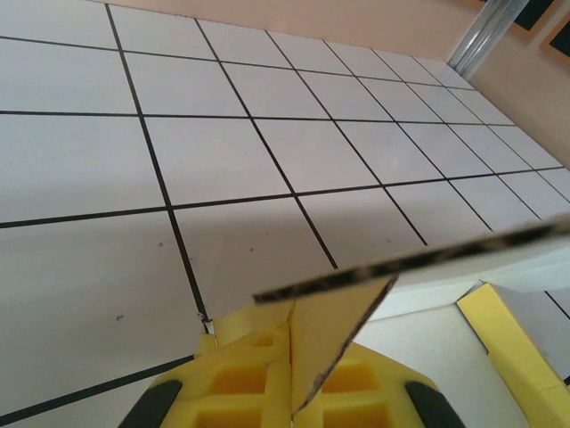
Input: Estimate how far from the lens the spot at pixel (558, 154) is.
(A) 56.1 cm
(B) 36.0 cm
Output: A
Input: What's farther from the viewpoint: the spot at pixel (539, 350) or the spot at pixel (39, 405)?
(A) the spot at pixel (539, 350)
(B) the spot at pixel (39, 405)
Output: A
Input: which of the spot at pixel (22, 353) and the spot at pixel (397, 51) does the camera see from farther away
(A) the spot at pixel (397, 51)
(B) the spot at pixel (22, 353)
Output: A
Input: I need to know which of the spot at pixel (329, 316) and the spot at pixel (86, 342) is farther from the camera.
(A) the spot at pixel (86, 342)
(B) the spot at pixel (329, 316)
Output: A
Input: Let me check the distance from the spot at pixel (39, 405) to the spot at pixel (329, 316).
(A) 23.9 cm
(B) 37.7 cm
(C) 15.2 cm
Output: C
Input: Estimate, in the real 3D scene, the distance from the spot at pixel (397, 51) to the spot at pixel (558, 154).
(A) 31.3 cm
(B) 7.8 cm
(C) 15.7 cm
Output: A
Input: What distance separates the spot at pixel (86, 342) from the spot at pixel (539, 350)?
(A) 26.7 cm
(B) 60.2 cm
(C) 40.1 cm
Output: A
